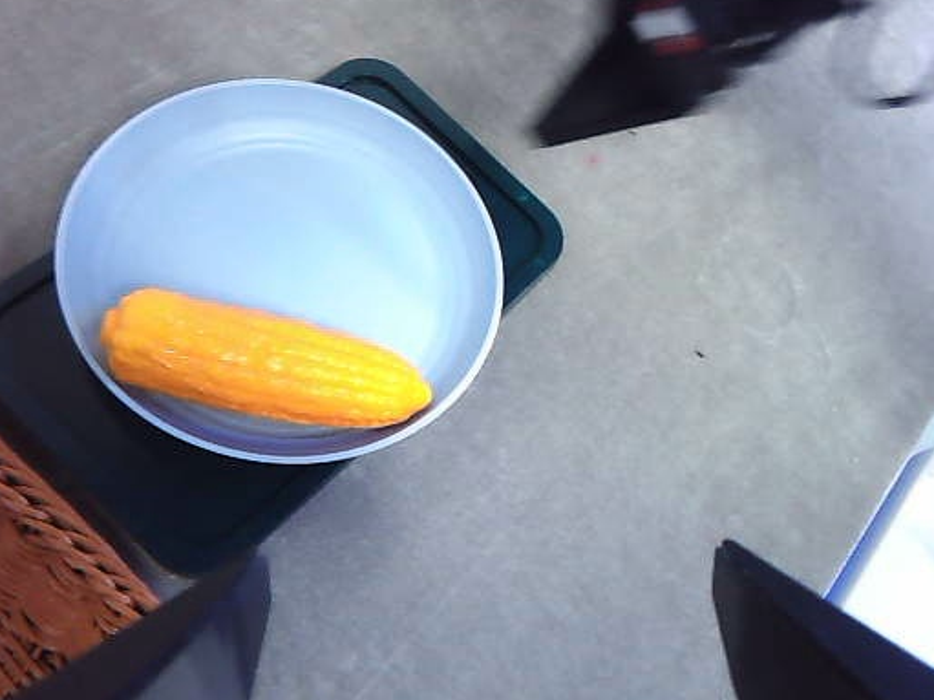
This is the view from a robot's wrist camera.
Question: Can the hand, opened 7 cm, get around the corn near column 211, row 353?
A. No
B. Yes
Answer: B

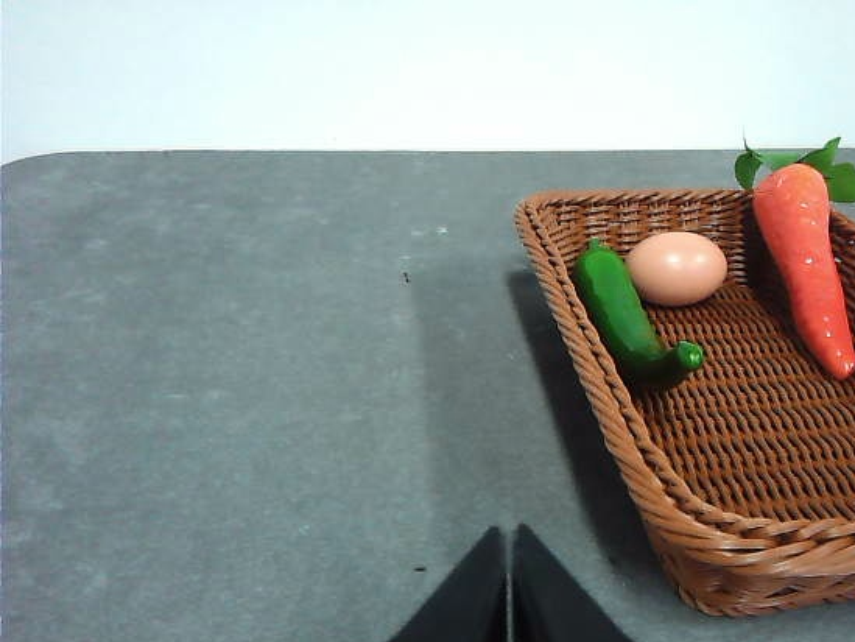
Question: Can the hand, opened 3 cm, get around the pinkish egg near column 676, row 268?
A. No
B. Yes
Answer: A

